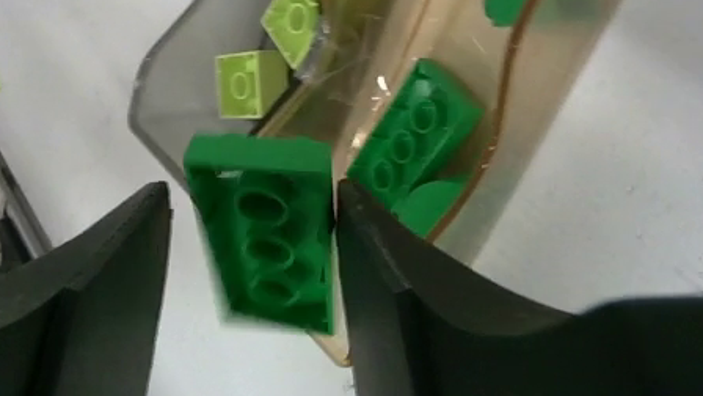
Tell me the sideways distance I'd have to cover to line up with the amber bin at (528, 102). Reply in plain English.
The side-to-side move that centers the gripper on the amber bin at (528, 102) is 9.5 centimeters right.
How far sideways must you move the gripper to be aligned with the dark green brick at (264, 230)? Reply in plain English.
Relative to the jaws, the side-to-side position of the dark green brick at (264, 230) is 0.3 centimeters right.
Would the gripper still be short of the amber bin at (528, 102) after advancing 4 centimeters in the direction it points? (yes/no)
yes
